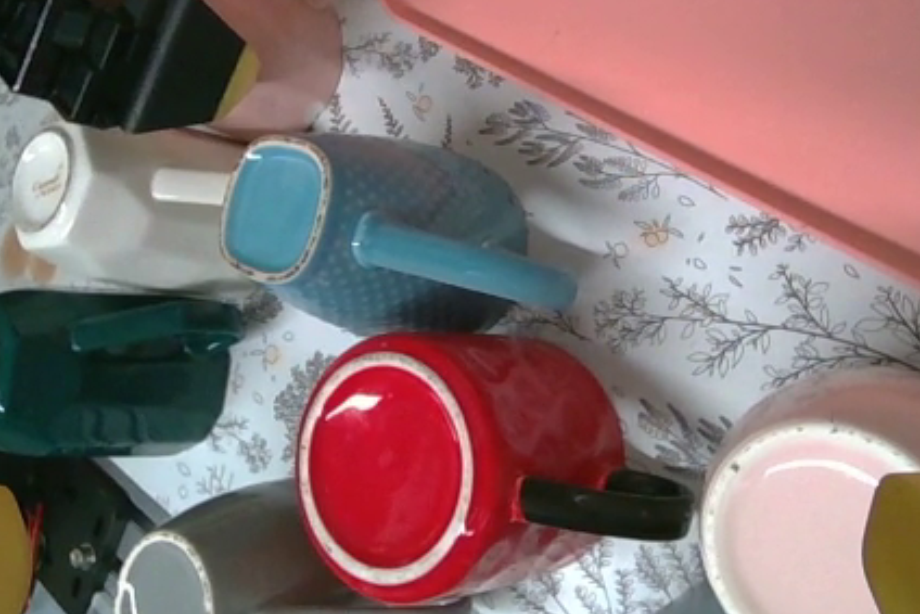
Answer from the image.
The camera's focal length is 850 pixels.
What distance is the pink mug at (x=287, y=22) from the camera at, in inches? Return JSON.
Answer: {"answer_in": 15.8}
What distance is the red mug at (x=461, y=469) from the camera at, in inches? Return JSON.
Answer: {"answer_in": 9.7}
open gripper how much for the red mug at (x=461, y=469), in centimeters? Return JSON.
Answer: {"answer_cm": 7.9}
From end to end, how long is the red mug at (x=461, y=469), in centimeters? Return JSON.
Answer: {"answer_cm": 11.3}
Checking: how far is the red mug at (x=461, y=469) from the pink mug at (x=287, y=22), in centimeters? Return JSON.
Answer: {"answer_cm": 23.8}
